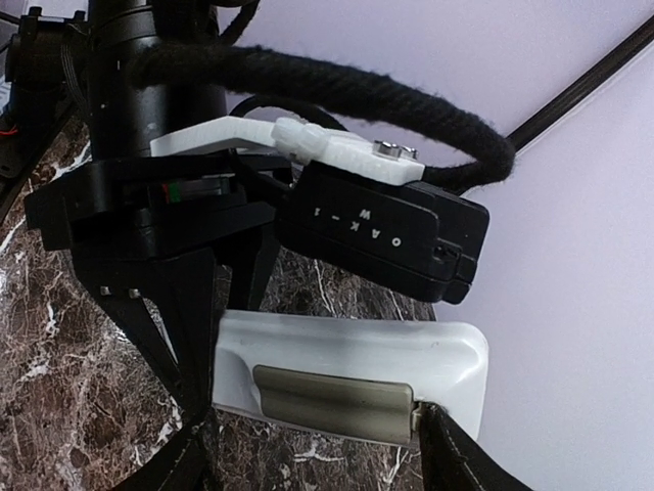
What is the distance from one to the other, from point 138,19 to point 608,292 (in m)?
0.658

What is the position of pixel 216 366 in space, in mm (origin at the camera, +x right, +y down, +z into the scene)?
(-39, 47, 127)

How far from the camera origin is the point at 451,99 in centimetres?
58.9

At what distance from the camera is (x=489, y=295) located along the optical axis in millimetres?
622

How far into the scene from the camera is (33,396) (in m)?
0.198

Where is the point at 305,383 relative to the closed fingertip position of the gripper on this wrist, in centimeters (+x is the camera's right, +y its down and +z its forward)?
(-0.4, -0.7, 1.6)

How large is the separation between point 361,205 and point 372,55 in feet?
1.752

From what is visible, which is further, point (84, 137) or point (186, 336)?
point (84, 137)

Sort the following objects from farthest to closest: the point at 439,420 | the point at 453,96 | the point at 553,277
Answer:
the point at 453,96
the point at 553,277
the point at 439,420

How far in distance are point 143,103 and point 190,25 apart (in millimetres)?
35

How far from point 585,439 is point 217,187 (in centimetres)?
61.4

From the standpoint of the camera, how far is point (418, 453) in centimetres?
43.4

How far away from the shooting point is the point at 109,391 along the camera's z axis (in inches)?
9.69

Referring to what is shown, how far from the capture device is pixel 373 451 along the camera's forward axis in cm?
38.9

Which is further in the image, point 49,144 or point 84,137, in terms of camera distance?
point 84,137

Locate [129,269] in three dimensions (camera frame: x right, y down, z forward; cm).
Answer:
(-6.2, 0.8, 10.3)

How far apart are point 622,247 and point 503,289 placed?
24.5 centimetres

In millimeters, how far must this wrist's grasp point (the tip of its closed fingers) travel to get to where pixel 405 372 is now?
30

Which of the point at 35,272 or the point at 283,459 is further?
the point at 283,459

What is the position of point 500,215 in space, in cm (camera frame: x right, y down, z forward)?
(37.8, -6.4, 65.7)

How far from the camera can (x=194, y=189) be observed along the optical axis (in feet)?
0.340

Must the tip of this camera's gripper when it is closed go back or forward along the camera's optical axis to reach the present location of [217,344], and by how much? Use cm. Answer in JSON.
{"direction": "forward", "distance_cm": 3.2}

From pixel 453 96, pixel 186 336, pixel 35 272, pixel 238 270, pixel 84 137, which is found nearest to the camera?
pixel 186 336

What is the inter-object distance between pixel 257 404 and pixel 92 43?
0.150 metres

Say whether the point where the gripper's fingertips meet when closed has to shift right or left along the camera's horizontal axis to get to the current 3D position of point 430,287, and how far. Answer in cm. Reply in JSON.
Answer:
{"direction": "right", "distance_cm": 2.5}

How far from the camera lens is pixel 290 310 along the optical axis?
43.7cm

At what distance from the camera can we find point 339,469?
34.6 centimetres
